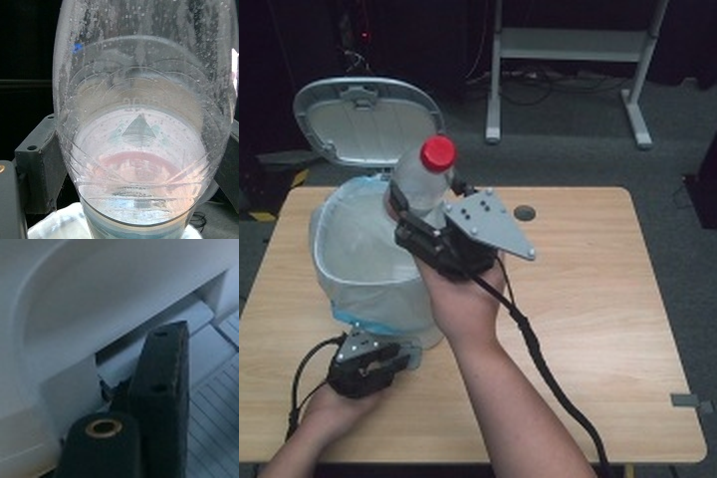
> The spot at 15,405 or the ribbed grey pedal seen at 236,405: which one is farther away from the camera?
(A) the ribbed grey pedal seen at 236,405 (B) the spot at 15,405
(A)
> Distance from the spot at 15,405 to the ribbed grey pedal seen at 236,405?
(A) 3cm (B) 5cm
(B)
> Looking at this photo, what's the depth of the spot at 28,283?
(A) 42cm (B) 6cm (C) 21cm (D) 11cm
(B)
> What's the z-distance of the spot at 20,353 from the camera?
(A) 7cm (B) 12cm (C) 21cm
(A)
> I'm wondering how far the spot at 92,419 is from the spot at 20,259.
(A) 2cm (B) 3cm
(B)
